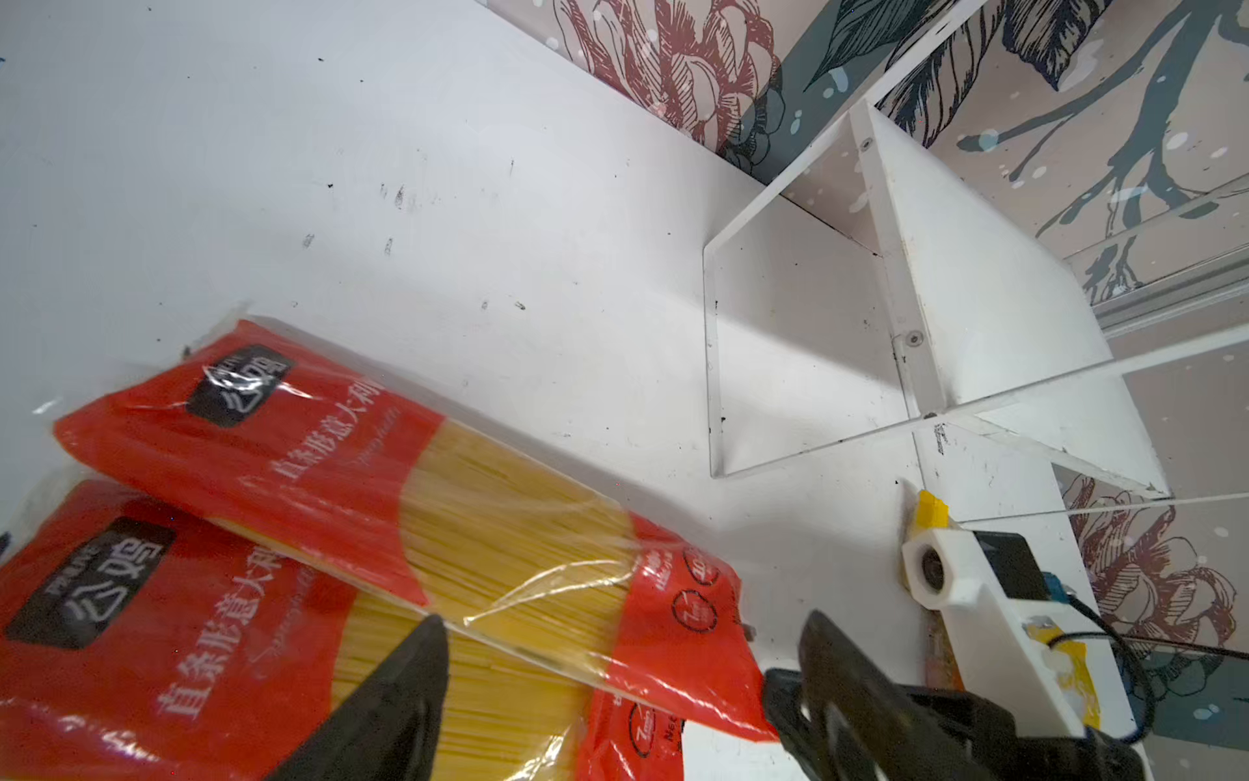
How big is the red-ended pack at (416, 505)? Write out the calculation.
Physical size ≈ 27.0 cm
Edge pixels: (144, 382), (753, 659)
Apparent size = sqrt((753 - 144)^2 + (659 - 382)^2) = 669 px
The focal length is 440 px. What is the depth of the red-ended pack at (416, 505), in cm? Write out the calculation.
Depth = focal length * physical size / apparent size = 440 * 27.0 / 669 = 17.8 cm
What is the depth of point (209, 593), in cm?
15.5
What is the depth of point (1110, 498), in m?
0.627
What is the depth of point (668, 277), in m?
0.376
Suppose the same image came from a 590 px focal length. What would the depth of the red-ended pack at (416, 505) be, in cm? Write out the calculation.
Depth = focal length * physical size / apparent size = 590 * 27.0 / 669 = 23.8 cm
